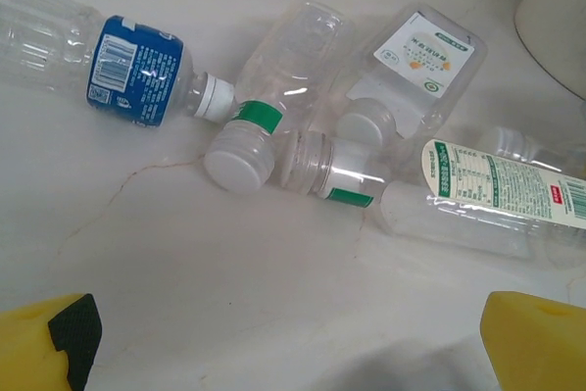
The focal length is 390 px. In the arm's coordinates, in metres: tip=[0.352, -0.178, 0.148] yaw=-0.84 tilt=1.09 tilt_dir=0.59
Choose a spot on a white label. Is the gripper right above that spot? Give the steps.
White label: at (424, 52)
Spot straight below the gripper: (224, 380)
Gap right in the image ≈ 0.135 m
Gap up in the image ≈ 0.230 m
Image right, in the arm's axes = (cos(yaw), sin(yaw)) = (cos(-0.84), sin(-0.84)) = (0.667, -0.745)
Image up, in the arm's axes = (-sin(yaw), cos(yaw)) = (0.745, 0.667)
Move = gap right × image right + gap up × image up = 0.135 × (0.667, -0.745) + 0.230 × (0.745, 0.667) = (0.261, 0.053) m
New position = tip + move = (0.352, -0.178) + (0.261, 0.053) = (0.613, -0.125) m
Distance to move = √(0.261² + 0.053²) = 0.266 m
Lined up (within 0.02 m)? 0.266 ≥ 0.02, so no
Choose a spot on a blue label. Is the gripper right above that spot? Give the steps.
Blue label: at (135, 72)
Spot straight below the gripper: (224, 380)
Gap right in the image ≈ -0.070 m
Gap up in the image ≈ 0.149 m
Image right, in the arm's axes = (cos(yaw), sin(yaw)) = (cos(-0.84), sin(-0.84)) = (0.667, -0.745)
Image up, in the arm's axes = (-sin(yaw), cos(yaw)) = (0.745, 0.667)
Move = gap right × image right + gap up × image up = -0.070 × (0.667, -0.745) + 0.149 × (0.745, 0.667) = (0.064, 0.152) m
New position = tip + move = (0.352, -0.178) + (0.064, 0.152) = (0.416, -0.026) m
Distance to move = √(0.064² + 0.152²) = 0.165 m
Lined up (within 0.02 m)? 0.165 ≥ 0.02, so no
